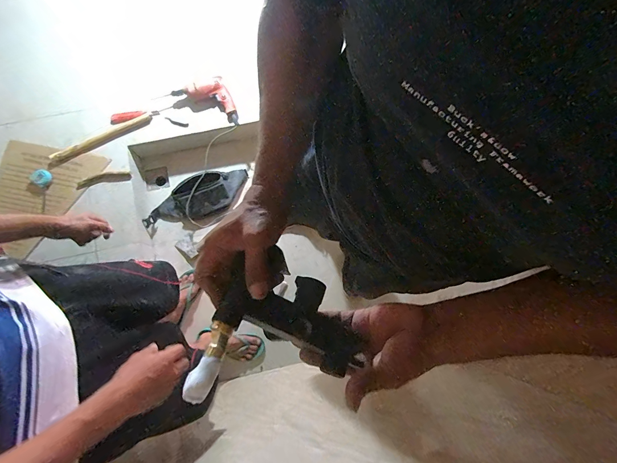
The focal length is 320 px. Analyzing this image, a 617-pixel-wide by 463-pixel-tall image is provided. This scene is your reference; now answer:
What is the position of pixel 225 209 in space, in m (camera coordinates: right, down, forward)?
(-0.357, -0.093, 1.381)

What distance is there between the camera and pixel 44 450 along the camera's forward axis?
34.4 centimetres

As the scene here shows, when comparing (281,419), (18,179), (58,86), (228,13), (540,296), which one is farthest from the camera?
(228,13)

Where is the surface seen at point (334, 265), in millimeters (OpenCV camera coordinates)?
(106, 144, 1351)

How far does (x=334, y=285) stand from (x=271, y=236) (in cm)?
97.2

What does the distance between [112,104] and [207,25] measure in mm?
660

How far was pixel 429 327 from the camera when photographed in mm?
374

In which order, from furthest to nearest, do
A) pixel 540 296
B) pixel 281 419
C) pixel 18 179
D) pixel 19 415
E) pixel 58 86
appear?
pixel 58 86 > pixel 18 179 > pixel 281 419 > pixel 19 415 > pixel 540 296

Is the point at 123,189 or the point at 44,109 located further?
the point at 44,109

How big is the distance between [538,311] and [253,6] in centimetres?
200.7

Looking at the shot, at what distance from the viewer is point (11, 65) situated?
1.339 metres

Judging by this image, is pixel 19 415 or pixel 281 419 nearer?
pixel 19 415

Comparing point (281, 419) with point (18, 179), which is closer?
point (281, 419)

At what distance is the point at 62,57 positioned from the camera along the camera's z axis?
1486 millimetres

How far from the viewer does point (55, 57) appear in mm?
1479

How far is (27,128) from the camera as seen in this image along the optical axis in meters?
1.339

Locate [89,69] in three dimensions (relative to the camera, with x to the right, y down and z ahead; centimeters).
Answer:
(-110.8, -81.9, 161.1)

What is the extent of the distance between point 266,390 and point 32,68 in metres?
1.687

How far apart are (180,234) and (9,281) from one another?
0.920 metres

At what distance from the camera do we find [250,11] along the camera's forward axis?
5.772 feet

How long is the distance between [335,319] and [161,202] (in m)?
1.209

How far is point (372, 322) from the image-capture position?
0.398 metres

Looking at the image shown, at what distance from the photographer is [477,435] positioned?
53.0 cm
